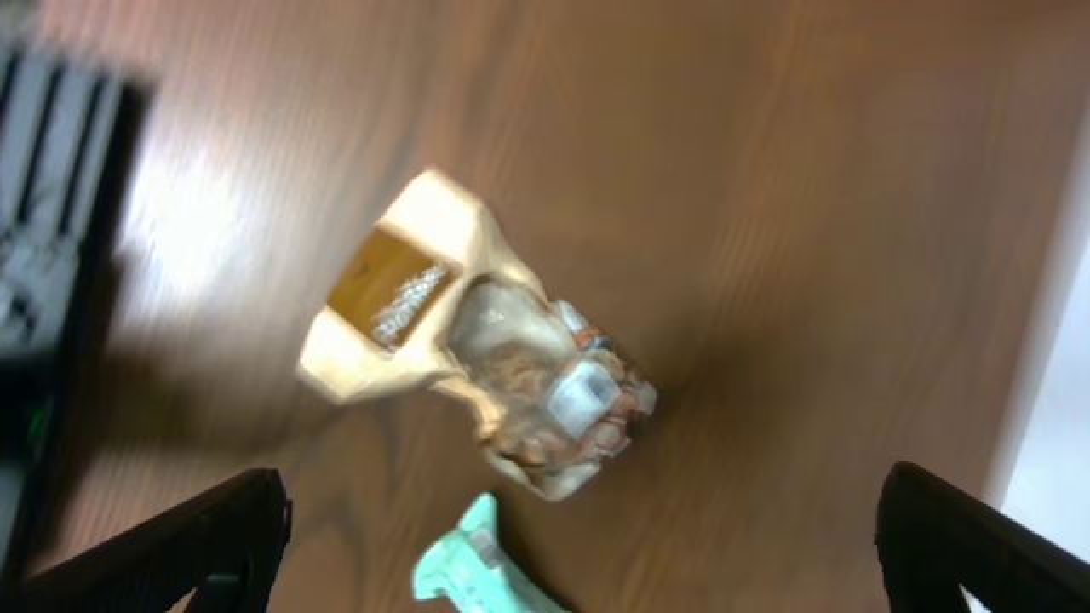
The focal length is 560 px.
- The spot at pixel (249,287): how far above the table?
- 0.0in
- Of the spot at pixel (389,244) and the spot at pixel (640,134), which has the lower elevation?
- the spot at pixel (640,134)
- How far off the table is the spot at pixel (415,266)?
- 1.2in
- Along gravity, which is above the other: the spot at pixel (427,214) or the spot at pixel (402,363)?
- the spot at pixel (402,363)
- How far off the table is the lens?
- 15.0in
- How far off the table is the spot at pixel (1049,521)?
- 1.5in
